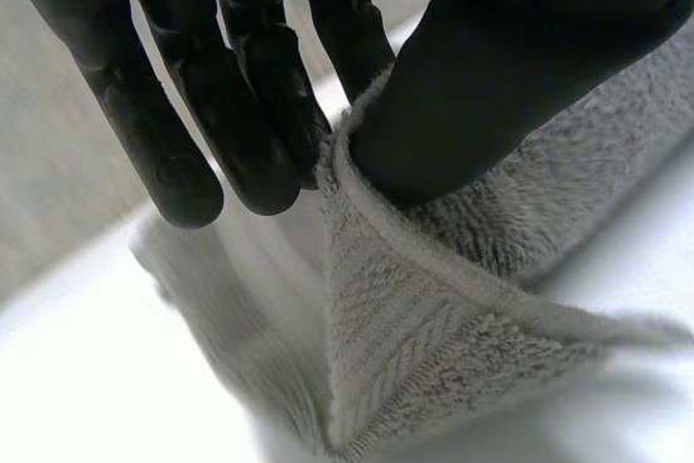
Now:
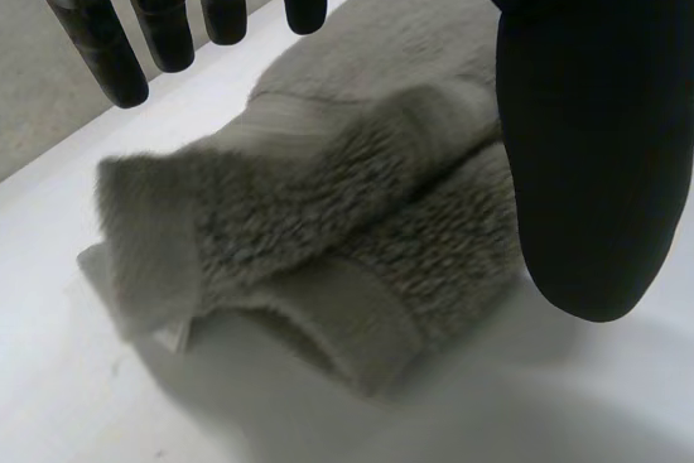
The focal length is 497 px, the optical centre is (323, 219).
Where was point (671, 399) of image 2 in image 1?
out of view
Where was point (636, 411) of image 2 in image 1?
out of view
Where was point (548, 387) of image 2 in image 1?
out of view
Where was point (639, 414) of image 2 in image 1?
out of view
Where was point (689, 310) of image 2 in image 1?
out of view
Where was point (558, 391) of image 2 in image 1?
out of view
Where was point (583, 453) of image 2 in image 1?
out of view
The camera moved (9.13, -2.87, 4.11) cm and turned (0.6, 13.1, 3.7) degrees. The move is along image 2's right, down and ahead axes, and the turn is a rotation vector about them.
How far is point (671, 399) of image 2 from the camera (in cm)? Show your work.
Match in image 1: out of view, so can't triangulate
Estimated depth ≈ 17.4 cm
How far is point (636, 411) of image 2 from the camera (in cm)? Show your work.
Match in image 1: out of view, so can't triangulate
Estimated depth ≈ 17.4 cm
